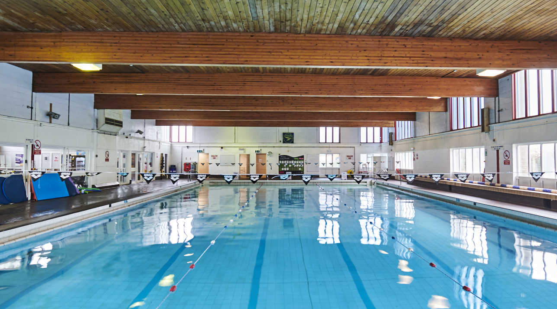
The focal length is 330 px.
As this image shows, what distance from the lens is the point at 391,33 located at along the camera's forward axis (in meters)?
6.30

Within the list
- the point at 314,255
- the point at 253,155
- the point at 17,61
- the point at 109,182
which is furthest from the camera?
the point at 253,155

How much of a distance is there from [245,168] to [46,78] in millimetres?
15275

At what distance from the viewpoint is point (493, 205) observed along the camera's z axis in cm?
848

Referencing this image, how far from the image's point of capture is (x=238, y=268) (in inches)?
184

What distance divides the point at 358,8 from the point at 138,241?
5.59 m

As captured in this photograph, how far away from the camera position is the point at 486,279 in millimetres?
4004

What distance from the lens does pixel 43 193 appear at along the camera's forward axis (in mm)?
9718

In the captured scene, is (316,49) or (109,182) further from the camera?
(109,182)

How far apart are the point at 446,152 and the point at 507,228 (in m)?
7.57

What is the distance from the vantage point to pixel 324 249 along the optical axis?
548 cm

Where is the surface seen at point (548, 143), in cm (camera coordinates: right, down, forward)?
(740, -31, 862)

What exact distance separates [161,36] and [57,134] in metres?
6.83

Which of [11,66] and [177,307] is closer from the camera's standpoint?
[177,307]

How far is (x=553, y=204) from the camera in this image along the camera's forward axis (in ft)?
26.4

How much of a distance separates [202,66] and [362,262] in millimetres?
6601

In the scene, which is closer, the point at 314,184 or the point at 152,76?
the point at 152,76

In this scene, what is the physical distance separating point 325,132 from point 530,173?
16.3 metres

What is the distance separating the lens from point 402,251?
5.34 meters

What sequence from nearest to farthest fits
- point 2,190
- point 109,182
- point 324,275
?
point 324,275 < point 2,190 < point 109,182

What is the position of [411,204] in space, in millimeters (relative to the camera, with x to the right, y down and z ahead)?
(4528, 1703, 10820)

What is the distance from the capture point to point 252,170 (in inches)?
950

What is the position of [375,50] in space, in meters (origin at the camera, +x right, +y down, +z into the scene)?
(1.95, -2.07, 6.45)
